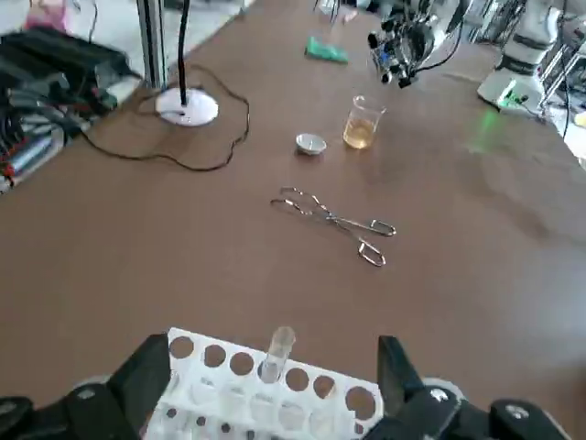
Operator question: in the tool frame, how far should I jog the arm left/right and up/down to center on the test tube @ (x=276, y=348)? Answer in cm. 0.9 to the left / 7.6 down
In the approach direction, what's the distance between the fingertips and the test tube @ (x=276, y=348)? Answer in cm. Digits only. 14.4
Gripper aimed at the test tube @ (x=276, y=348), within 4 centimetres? No.
